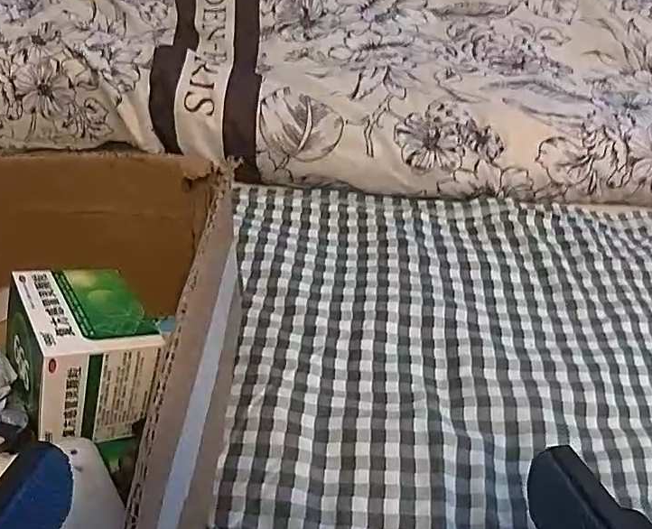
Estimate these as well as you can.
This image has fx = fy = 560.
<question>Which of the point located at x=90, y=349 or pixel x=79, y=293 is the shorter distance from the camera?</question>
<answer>The nearer one is the point located at x=90, y=349.</answer>
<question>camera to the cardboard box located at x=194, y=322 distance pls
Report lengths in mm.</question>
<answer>Approximately 248 millimeters.</answer>
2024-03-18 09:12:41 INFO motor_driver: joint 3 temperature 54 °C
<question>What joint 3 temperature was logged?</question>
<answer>The logged temperature of joint 3 was 54 °C.</answer>
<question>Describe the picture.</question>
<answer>A gripper is over a bed-like surface with an open cardboard box holding a green and white carton, beside checked cloth and floral bedding.</answer>
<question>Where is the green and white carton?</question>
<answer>In the open cardboard box</answer>
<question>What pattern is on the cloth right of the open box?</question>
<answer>It has a dark and white checked pattern.</answer>
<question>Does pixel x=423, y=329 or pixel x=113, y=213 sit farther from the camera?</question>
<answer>Pixel x=423, y=329 is farther.</answer>
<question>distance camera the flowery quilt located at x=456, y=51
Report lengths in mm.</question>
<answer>It's about 685 millimeters away.</answer>
